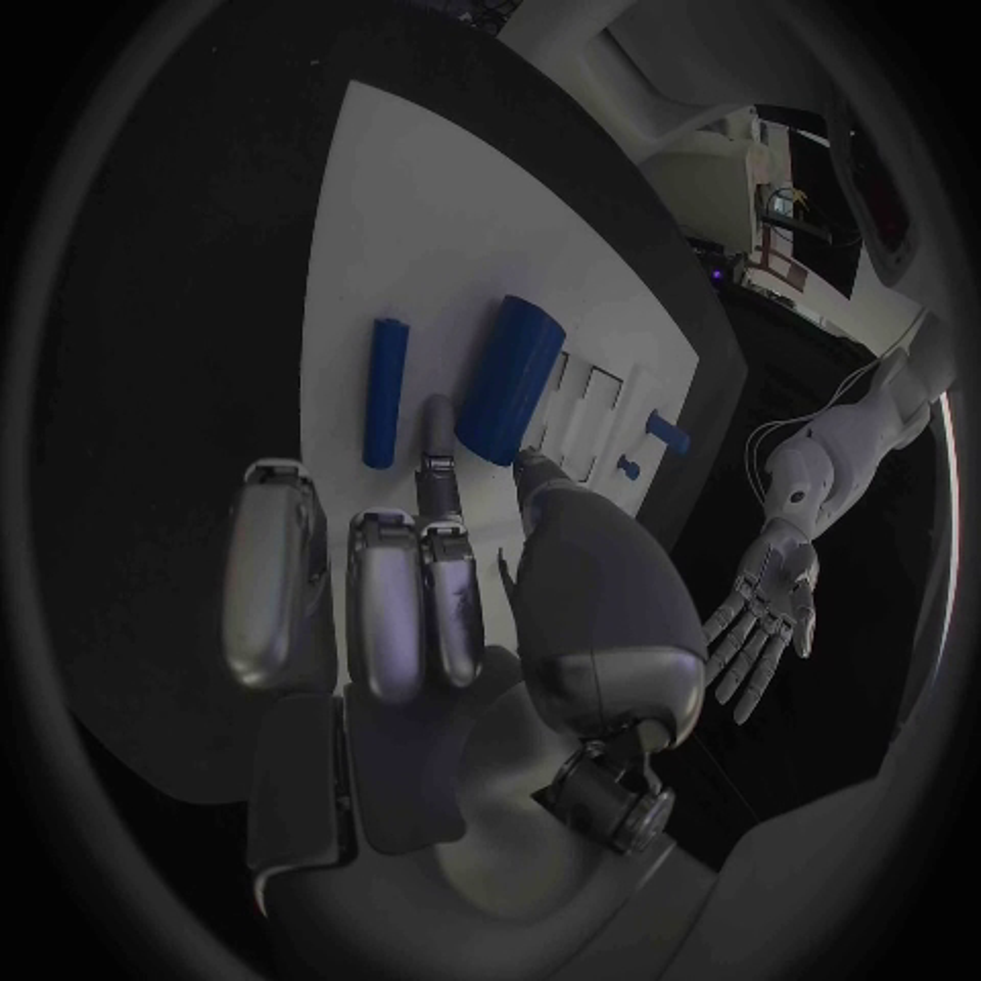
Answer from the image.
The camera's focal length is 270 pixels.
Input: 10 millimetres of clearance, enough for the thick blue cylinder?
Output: Nope.
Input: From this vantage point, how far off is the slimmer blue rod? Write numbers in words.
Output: One hundred three millimetres.
